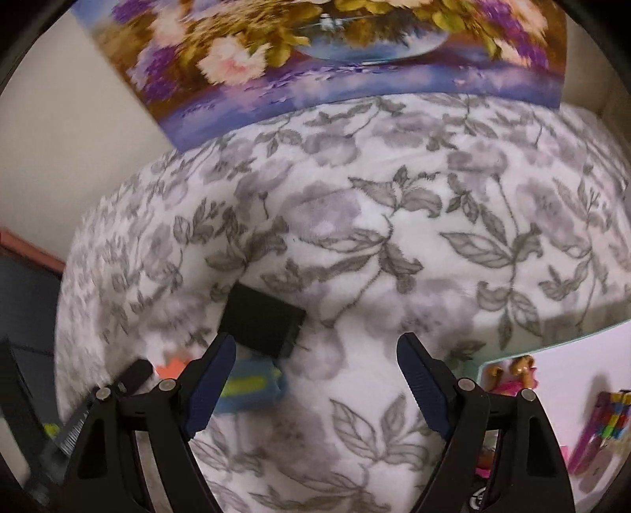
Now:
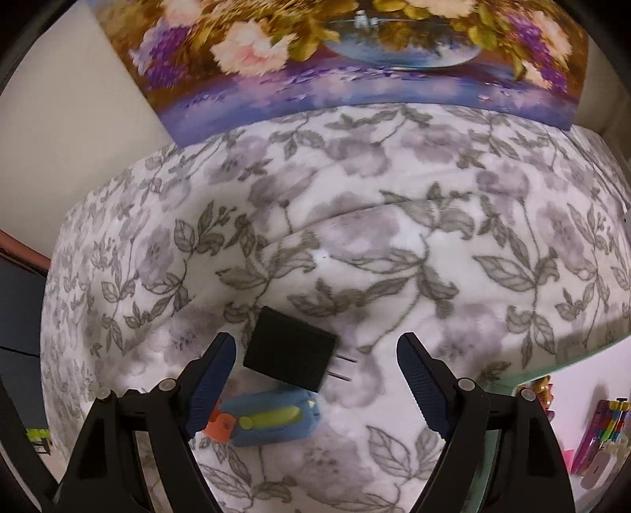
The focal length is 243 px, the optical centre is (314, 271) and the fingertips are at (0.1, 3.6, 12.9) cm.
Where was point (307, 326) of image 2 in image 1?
[275, 300]
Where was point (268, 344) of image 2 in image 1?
[241, 317]
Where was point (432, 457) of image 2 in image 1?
[400, 440]
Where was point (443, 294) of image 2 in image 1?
[406, 269]
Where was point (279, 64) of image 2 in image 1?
[258, 72]
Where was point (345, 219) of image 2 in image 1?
[311, 204]
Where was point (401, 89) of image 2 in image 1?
[373, 82]
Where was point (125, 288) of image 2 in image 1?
[131, 279]
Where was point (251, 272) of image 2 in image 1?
[231, 255]
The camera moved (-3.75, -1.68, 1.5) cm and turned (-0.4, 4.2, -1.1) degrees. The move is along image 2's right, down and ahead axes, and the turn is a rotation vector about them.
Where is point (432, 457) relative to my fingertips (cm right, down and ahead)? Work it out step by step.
In image 1: (400, 440)
Lens distortion: too large to triangulate
Estimated depth ≈ 11.9 cm
Right of the camera ≈ 8.3 cm
Down from the camera ≈ 13.2 cm
Offset = (right, down, depth) − fingertips = (8.3, 13.2, 11.9) − (0.1, 3.6, 12.9) = (8.2, 9.6, -1.0) cm
Between the fingers? no
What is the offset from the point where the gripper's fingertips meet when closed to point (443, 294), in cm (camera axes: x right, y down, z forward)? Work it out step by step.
In image 1: (406, 269)
Lens distortion: too large to triangulate
Estimated depth ≈ 15.1 cm
Right of the camera ≈ 8.9 cm
Down from the camera ≈ 1.6 cm
Offset = (right, down, depth) − fingertips = (8.9, 1.6, 15.1) − (0.1, 3.6, 12.9) = (8.8, -2.0, 2.2) cm
Between the fingers? no
